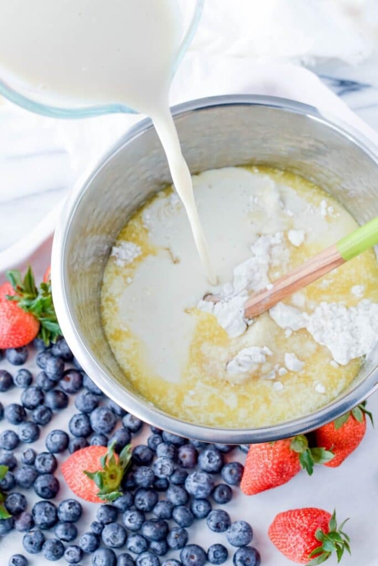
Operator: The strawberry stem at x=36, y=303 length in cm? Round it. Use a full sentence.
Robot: The estimate for the length of the strawberry stem at x=36, y=303 is 5 cm.
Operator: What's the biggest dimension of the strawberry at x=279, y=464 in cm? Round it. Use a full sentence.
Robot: Judging from the image, the strawberry at x=279, y=464 is about 5 cm long.
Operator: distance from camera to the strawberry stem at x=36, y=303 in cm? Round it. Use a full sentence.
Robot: The strawberry stem at x=36, y=303 has a depth from the camera of 57 cm.
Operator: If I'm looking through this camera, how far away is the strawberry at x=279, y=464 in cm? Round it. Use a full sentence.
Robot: The depth of the strawberry at x=279, y=464 is 55 cm.
